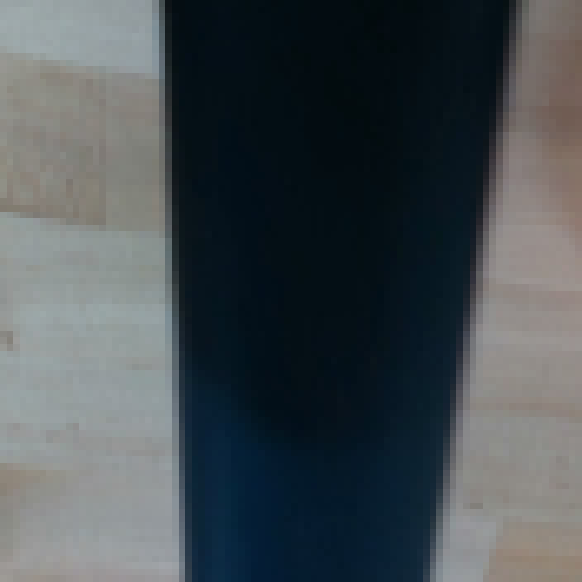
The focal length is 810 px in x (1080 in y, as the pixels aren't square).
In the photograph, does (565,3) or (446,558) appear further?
(446,558)

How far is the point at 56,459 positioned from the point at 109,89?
0.342 ft

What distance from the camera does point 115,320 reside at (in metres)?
0.249

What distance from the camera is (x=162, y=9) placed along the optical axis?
20.6cm

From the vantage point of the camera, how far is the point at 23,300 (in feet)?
0.808

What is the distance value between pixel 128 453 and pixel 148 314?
1.72 inches

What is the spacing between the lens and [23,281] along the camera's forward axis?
9.57 inches

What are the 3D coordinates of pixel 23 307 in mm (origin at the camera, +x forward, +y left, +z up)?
(247, 81, -4)

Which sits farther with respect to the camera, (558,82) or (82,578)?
(82,578)

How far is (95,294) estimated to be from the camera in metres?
0.245

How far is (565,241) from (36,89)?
5.85 inches

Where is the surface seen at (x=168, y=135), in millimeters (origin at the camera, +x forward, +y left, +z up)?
(222, 33, 32)

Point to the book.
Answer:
(347, 274)

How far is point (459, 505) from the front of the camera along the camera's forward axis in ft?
0.913

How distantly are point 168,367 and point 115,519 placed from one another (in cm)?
5.5

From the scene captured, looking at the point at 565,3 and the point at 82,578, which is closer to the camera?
the point at 565,3

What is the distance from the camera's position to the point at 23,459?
10.76 inches

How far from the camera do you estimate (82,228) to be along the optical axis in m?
0.235
